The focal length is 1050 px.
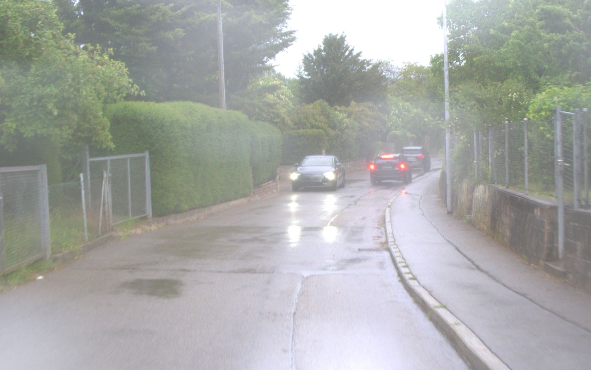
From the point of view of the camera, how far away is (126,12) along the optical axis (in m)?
37.9

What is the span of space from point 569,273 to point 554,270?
2.18ft

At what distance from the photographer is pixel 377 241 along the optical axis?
18.1 meters

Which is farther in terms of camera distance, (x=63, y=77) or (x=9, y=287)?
(x=63, y=77)

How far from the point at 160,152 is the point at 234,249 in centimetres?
756

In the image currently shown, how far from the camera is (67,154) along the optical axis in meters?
21.0

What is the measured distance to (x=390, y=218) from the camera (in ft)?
80.5

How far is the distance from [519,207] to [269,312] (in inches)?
253

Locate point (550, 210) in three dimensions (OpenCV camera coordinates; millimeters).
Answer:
(3245, 366, 13339)

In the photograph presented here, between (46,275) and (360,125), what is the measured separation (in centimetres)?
5079

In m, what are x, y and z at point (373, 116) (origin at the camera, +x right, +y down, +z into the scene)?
(4.82, -3.90, 63.79)

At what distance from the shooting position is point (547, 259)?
13.3m

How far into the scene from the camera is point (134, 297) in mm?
11355

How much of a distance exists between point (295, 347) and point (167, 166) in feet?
51.3

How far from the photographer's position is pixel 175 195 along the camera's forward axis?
24.3m

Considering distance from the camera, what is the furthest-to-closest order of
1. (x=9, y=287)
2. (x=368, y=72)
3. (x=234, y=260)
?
(x=368, y=72), (x=234, y=260), (x=9, y=287)

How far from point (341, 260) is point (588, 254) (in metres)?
4.77

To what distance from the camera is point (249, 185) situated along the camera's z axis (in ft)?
113

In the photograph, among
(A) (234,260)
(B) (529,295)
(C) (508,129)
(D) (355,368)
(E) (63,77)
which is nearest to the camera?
(D) (355,368)

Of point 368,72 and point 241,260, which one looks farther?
point 368,72

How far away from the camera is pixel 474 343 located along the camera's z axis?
8271mm

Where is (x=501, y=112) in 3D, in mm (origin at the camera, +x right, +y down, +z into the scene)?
(3948, -1300, 20036)
